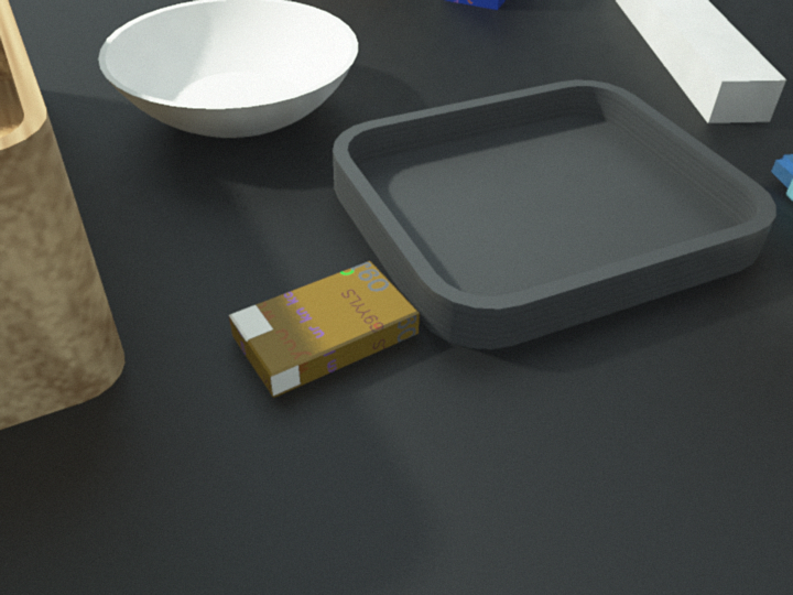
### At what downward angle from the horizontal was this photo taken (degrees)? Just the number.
42

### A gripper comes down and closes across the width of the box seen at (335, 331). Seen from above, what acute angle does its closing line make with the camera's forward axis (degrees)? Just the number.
33

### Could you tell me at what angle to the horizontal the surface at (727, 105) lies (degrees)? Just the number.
90

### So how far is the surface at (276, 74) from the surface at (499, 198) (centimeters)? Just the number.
16.1

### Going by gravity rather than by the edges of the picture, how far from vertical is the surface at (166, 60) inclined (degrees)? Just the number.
44

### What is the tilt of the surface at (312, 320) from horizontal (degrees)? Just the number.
0

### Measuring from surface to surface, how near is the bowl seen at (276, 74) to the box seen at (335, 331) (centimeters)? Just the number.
9.6

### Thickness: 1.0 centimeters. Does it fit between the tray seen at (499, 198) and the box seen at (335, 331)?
No.

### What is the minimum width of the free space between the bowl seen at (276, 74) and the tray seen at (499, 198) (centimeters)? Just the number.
2.3

